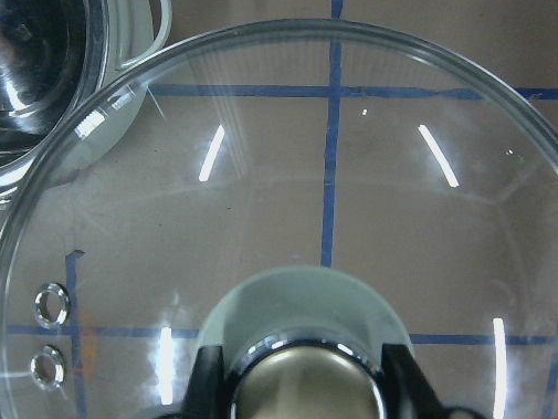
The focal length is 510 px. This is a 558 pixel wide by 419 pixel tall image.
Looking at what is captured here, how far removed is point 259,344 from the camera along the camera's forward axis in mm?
144

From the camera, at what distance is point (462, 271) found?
487 mm

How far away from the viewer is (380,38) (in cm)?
20.1

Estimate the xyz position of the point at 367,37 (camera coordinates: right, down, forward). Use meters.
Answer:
(0.035, -0.068, 0.201)

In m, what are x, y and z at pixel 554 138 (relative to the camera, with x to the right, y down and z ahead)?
(0.110, -0.028, 0.207)

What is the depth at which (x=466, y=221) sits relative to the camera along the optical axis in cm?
47.4

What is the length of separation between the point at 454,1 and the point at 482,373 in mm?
342

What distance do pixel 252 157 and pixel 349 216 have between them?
0.10 metres

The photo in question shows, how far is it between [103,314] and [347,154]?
0.26 meters

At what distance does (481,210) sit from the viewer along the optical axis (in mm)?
469

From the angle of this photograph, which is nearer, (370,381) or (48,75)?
(370,381)

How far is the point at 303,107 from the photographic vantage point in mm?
449

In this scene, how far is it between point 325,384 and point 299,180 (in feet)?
1.10

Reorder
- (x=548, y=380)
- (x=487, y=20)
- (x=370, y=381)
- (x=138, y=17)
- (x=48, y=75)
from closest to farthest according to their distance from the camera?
1. (x=370, y=381)
2. (x=138, y=17)
3. (x=48, y=75)
4. (x=487, y=20)
5. (x=548, y=380)

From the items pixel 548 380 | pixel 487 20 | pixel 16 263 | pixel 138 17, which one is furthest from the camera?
pixel 548 380

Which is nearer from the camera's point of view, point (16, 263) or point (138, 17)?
point (16, 263)

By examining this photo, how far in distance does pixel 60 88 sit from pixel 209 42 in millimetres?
250

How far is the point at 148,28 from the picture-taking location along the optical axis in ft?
1.17

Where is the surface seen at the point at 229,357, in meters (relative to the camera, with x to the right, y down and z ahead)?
(-0.015, 0.043, 0.152)

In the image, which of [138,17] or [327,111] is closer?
[138,17]

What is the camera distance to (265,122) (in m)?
0.45

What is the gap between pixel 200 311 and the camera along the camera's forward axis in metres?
0.46
